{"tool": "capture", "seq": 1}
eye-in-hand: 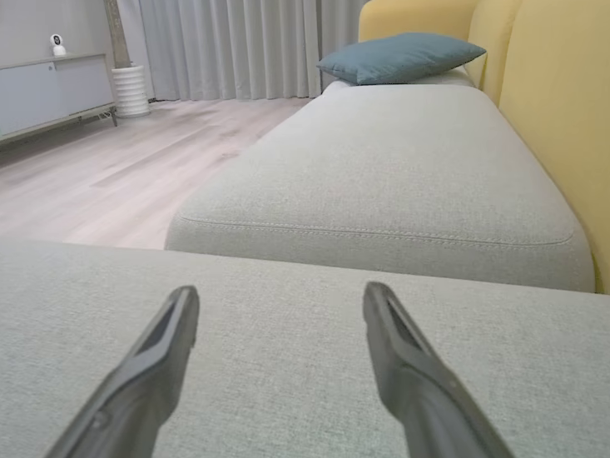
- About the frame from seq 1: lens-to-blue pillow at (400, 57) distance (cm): 152
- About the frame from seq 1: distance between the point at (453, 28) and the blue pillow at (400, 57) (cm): 117
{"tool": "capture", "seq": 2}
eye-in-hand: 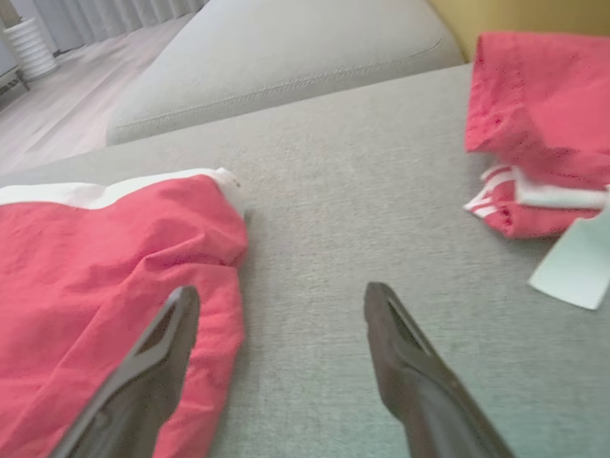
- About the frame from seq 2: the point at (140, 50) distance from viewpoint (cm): 283
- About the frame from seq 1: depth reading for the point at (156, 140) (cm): 254
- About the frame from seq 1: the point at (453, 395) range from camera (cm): 7
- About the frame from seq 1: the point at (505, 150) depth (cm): 73
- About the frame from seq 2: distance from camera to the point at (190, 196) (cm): 21
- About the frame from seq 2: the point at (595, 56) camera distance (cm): 22
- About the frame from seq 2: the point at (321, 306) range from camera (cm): 19
